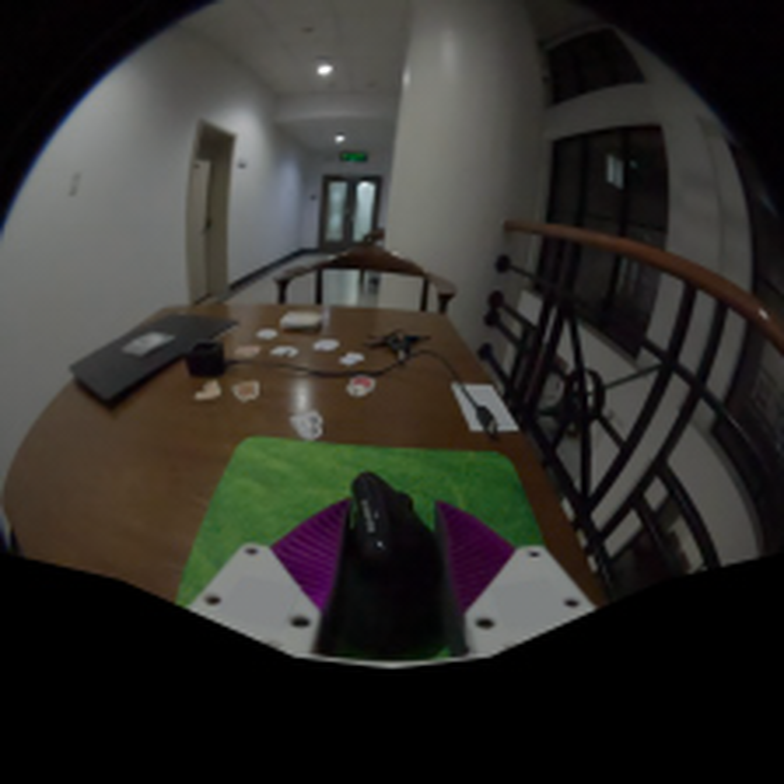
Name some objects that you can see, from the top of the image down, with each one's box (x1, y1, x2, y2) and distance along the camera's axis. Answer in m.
1. wooden chair: [273, 242, 455, 315]; 1.198 m
2. paper sticker: [122, 332, 175, 357]; 0.385 m
3. small black box: [186, 343, 228, 378]; 0.343 m
4. black cable: [228, 350, 497, 438]; 0.332 m
5. paper sticker: [346, 374, 374, 396]; 0.373 m
6. white paper card: [452, 382, 518, 430]; 0.385 m
7. paper sticker: [231, 382, 259, 402]; 0.337 m
8. paper sticker: [196, 382, 220, 402]; 0.326 m
9. paper sticker: [290, 410, 322, 441]; 0.299 m
10. green mouse pad: [178, 438, 542, 606]; 0.221 m

